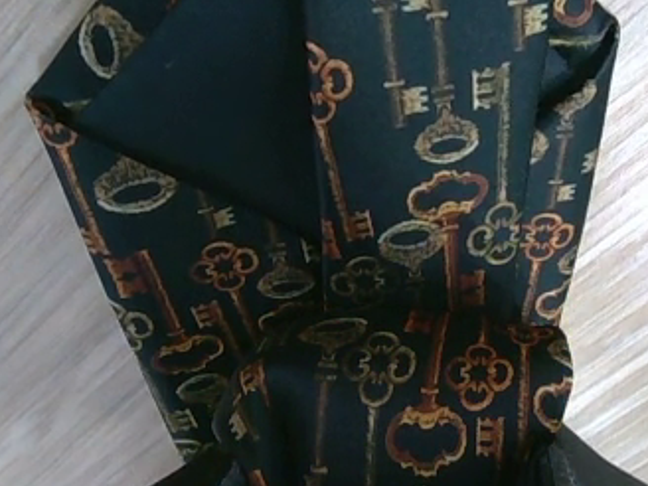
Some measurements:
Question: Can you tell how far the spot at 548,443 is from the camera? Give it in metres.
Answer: 0.105 m.

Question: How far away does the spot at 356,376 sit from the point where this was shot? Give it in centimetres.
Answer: 10.8 cm.

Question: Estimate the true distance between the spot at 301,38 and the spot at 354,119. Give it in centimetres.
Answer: 1.2 cm.

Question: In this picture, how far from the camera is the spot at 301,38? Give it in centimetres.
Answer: 10.4 cm.

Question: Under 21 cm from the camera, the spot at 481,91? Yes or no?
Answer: Yes.

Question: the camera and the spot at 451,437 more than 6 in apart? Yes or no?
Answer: No.

